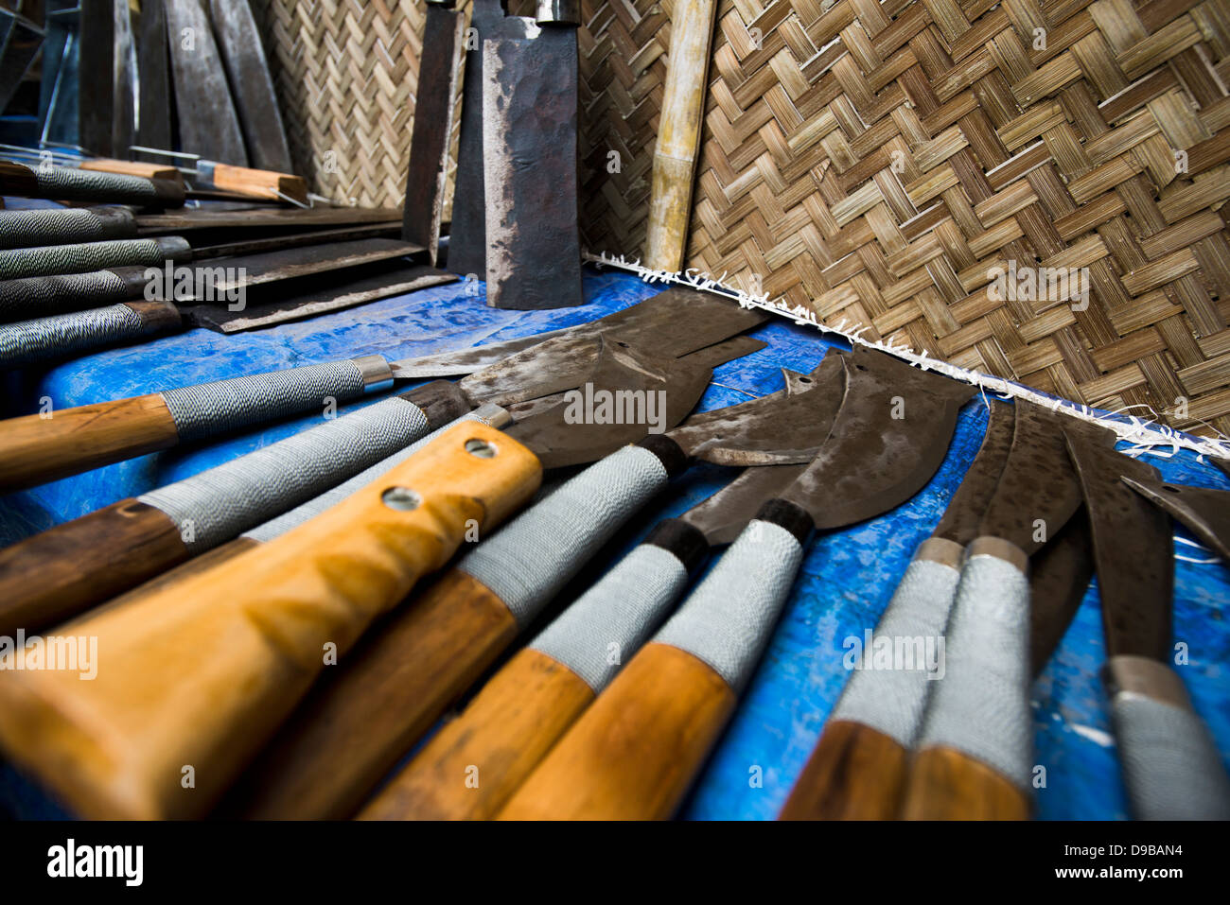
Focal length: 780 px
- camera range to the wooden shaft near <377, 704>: 23.1 centimetres.
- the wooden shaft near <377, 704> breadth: 3.2 centimetres.
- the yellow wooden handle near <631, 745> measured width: 3.8 centimetres.
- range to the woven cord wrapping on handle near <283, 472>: 31.5 centimetres.
